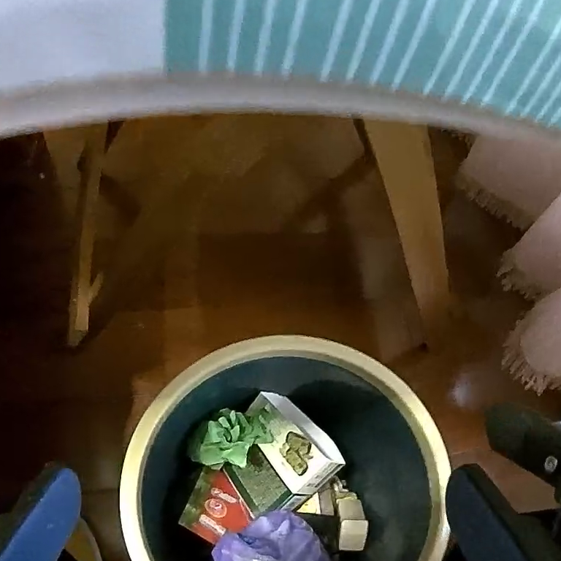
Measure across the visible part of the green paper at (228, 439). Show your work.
True size ≈ 6.7 cm
Opposite edges: (201, 464), (258, 414)
Size in the image = √((258 - 201)² + (464 - 414)²) = 76 px
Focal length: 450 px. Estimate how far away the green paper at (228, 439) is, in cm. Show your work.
Depth = focal length × true size / size in the image = 450 × 6.7 / 76 = 39.7 cm
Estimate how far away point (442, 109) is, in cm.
6.1
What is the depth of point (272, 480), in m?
0.385
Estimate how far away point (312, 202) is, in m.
0.701
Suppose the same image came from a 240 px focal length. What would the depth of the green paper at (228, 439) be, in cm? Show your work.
Depth = focal length × true size / size in the image = 240 × 6.7 / 76 = 21.2 cm
